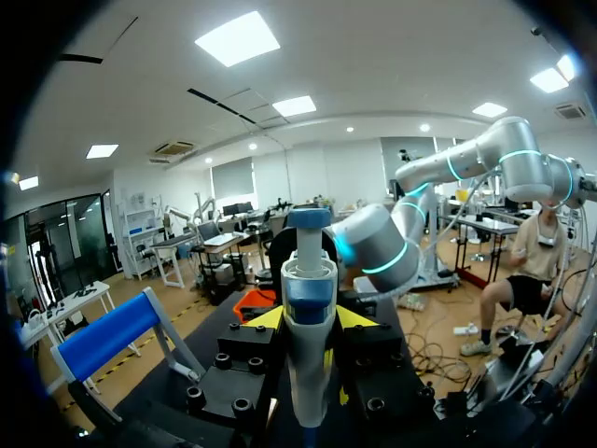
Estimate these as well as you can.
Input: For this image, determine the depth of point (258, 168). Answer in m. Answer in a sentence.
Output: The estimated depth of point (258, 168) from the camera is 5.468 m.
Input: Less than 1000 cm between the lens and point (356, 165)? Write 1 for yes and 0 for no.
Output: 1
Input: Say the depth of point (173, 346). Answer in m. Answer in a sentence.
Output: The range from the camera to point (173, 346) is 1.327 m.
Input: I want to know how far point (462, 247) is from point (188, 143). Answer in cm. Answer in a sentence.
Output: Point (462, 247) and point (188, 143) sit about 567.5 cm from each other.
